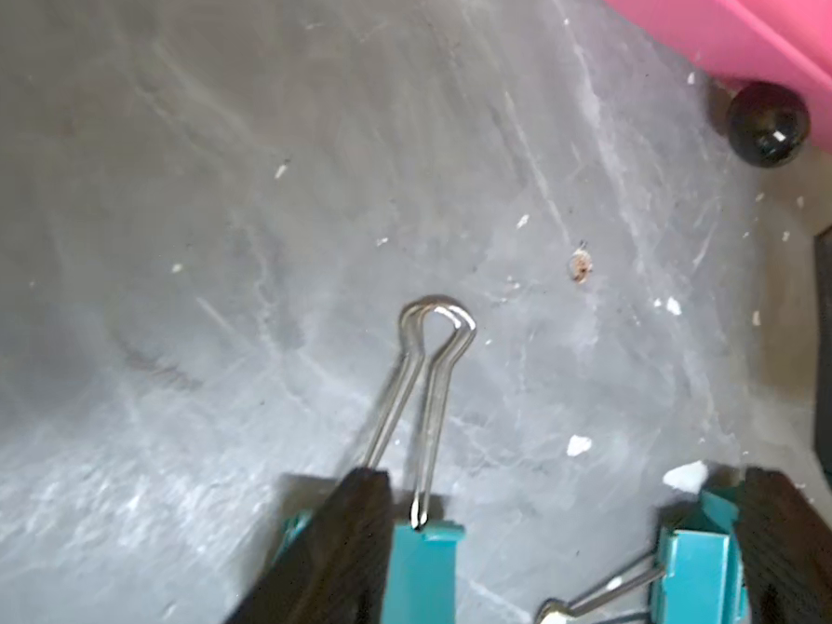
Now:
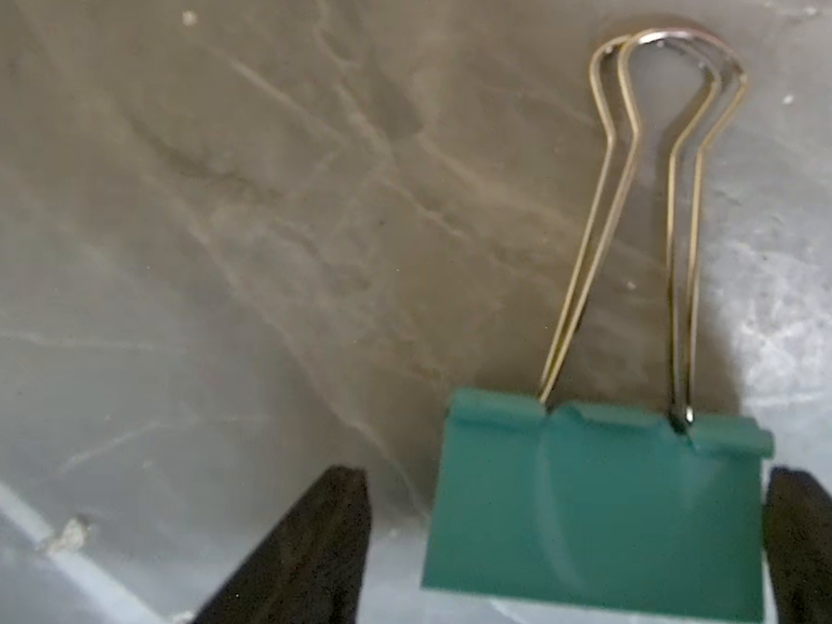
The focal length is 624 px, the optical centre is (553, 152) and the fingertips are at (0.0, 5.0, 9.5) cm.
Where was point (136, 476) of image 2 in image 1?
out of view
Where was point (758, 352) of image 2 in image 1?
[457, 481]
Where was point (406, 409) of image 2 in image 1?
[240, 535]
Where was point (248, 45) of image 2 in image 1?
[210, 288]
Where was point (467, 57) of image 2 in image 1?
[338, 307]
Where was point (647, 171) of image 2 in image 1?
[420, 377]
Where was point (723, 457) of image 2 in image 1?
[439, 543]
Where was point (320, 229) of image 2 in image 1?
[220, 407]
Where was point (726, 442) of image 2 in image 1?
[441, 534]
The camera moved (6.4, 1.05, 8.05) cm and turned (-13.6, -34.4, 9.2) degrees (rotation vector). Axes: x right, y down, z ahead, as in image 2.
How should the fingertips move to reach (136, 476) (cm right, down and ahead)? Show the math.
In image 1: out of view, so can't triangulate
Depth by eye ≈ 10.3 cm
Right of the camera ≈ -6.9 cm
Down from the camera ≈ 5.0 cm
From the fingertips = (right, down, depth) - fingertips = (-6.9, 5.0, 10.3) - (0.0, 5.0, 9.5) = (-6.9, 0.0, 0.8) cm
Between the fingers? no
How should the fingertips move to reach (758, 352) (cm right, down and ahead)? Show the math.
In image 1: (457, 481)
Lens distortion: small
With the camera's turn undone = (457, 481) rotated by (13.6, 34.4, -9.2) degrees = (890, 313)
Parallax in x = 890 - 758 = 132 px
Pixels from centre = 890 - 553 = 337 px
Depth = (focal length × move right - pixels from centre × move ahead) / parallax = (624 × 6.4 - 337 × 8.05) / 132 = (3993.6 - 2712.85) / 132 = 1280.75 / 132 = 9.7 cm
Right of the camera ≈ 3.2 cm
Down from the camera ≈ 2.9 cm
From the fingertips = (right, down, depth) - fingertips = (3.2, 2.9, 9.7) - (0.0, 5.0, 9.5) = (3.2, -2.1, 0.2) cm
Between the fingers? no
